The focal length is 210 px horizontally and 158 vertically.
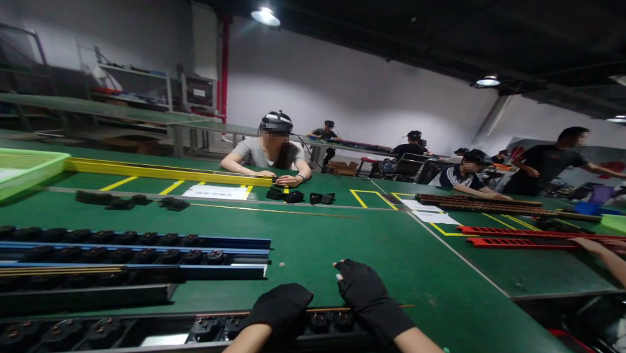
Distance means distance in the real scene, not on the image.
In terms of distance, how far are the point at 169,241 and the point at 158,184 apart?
1.010m

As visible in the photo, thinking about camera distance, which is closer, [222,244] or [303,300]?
[303,300]

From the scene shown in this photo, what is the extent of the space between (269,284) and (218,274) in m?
0.115

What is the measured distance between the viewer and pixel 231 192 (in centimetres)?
99.8

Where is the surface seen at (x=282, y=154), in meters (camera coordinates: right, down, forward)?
(-0.204, -0.205, 1.558)

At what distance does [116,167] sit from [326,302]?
101.4 cm

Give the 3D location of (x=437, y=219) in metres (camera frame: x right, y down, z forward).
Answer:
(0.628, 0.285, 0.965)

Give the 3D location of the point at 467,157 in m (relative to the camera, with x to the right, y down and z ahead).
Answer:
(1.462, -0.249, 1.835)

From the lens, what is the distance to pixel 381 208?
102.5 cm

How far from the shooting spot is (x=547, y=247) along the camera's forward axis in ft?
2.618

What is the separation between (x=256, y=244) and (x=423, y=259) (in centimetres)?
52.0

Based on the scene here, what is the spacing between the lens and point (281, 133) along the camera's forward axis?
1.448 metres

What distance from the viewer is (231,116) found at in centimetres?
679.6

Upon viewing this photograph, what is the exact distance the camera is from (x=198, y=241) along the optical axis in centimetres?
54.6

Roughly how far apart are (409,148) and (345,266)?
11.821 ft

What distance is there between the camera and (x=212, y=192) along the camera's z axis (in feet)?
3.200

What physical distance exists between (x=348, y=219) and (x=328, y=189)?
35.9 centimetres

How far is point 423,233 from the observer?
797mm

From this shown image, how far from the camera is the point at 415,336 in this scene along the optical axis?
265 millimetres
